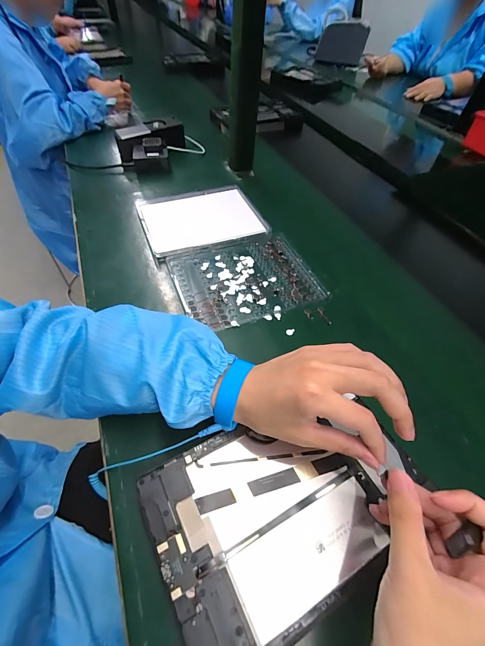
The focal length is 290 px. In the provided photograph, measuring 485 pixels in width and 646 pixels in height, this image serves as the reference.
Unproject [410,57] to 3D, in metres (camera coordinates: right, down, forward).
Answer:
(0.712, -1.127, 1.298)

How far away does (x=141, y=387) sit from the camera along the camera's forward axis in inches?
9.90

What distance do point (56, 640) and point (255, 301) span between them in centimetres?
44.9

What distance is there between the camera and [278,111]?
35.84 inches

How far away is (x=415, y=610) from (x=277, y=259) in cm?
42.2

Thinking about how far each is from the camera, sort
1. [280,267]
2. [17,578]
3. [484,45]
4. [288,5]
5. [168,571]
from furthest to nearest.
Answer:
[288,5]
[484,45]
[280,267]
[17,578]
[168,571]

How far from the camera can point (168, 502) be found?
0.241m

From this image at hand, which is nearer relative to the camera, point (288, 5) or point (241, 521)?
point (241, 521)

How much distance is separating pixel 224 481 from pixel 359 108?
152.2cm

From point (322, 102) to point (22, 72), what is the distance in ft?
3.463

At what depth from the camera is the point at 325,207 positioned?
26.99 inches

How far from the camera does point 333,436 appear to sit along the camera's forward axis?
22.7 cm

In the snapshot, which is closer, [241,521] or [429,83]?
[241,521]

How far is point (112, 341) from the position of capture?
0.269 m

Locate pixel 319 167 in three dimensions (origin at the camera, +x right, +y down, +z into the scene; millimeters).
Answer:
(234, -477, 917)

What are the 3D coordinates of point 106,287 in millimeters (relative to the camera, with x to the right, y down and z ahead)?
(-205, -53, 422)

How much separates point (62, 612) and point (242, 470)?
10.53 inches

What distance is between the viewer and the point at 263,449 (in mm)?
277

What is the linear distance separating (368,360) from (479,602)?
0.145 m

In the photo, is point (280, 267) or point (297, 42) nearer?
point (280, 267)

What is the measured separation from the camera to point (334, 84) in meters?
1.190

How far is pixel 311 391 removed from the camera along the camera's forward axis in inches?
8.05

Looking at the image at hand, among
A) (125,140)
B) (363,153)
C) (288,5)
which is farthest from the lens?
(288,5)
